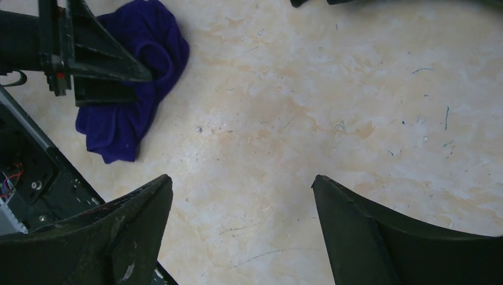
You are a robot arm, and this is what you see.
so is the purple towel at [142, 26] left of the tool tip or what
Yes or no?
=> yes
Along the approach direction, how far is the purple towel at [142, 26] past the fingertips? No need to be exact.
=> 25 centimeters
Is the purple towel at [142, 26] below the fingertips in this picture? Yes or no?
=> no
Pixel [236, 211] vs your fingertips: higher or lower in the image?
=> lower
